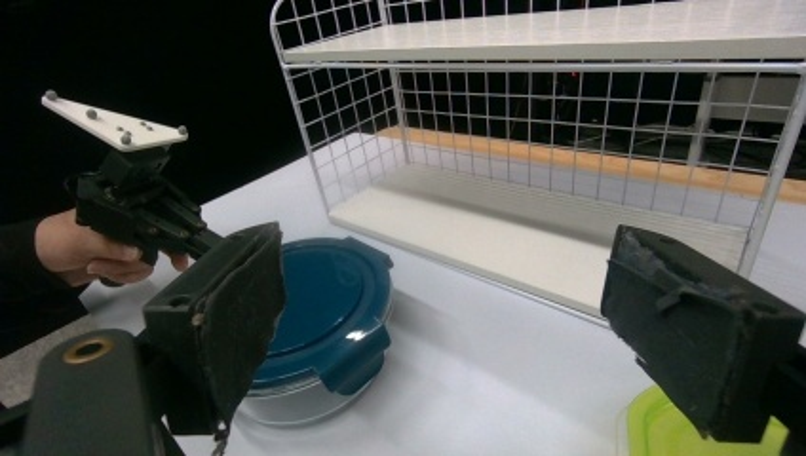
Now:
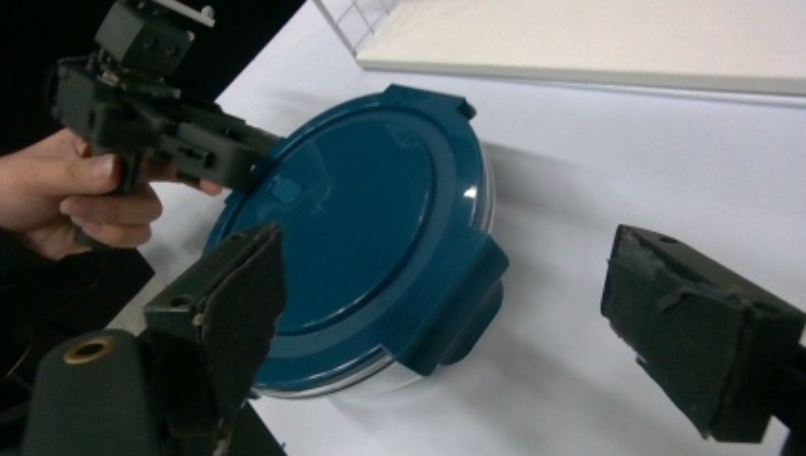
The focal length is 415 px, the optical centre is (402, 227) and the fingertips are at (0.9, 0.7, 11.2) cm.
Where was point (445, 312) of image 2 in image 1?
[351, 356]
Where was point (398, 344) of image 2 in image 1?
[322, 366]
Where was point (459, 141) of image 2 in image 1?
[380, 278]
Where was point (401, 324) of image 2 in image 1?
[324, 359]
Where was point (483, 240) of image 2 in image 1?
[381, 324]
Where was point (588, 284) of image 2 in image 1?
[434, 382]
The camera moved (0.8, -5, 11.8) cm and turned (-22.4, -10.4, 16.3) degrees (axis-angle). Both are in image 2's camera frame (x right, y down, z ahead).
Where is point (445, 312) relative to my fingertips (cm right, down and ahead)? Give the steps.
Same point in image 1: (351, 356)
Lens distortion: small
Without the rotation = (351, 356) rotated by (22.4, 10.4, -16.3) degrees = (441, 189)
Disparity in y = 189 - 312 = -123 px
Pixels from centre = 189 - 227 = -38 px
Depth = (focal length * move down - pixels from centre * move ahead) / disparity = (415 * (-5) - (-38) * 11.8) / (-123) = (-2075 - (-448.4)) / (-123) = -1626.6 / (-123) = 13.2 cm
Right of the camera = (x - centre x) * depth / focal length = (445 - 402) * 13.2 / 415 = 1.4 cm
Down from the camera = (y - centre y) * depth / focal length = (312 - 227) * 13.2 / 415 = 2.7 cm
Offset = (right, down, depth) - fingertips = (1.4, 2.7, 13.2) - (0.9, 0.7, 11.2) = (0.5, 2.0, 2.0) cm
Between the fingers? no
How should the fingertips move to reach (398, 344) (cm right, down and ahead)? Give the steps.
Same point in image 1: (322, 366)
Lens distortion: small
Without the rotation = (322, 366) rotated by (22.4, 10.4, -16.3) degrees = (417, 205)
Disparity in y = 205 - 344 = -139 px
Pixels from centre = 205 - 227 = -22 px
Depth = (focal length * move down - pixels from centre * move ahead) / disparity = (415 * (-5) - (-22) * 11.8) / (-139) = (-2075 - (-259.6)) / (-139) = -1815.4 / (-139) = 13.1 cm
Right of the camera = (x - centre x) * depth / focal length = (398 - 402) * 13.1 / 415 = -0.1 cm
Down from the camera = (y - centre y) * depth / focal length = (344 - 227) * 13.1 / 415 = 3.7 cm
Offset = (right, down, depth) - fingertips = (-0.1, 3.7, 13.1) - (0.9, 0.7, 11.2) = (-1.0, 3.0, 1.9) cm
Between the fingers? no
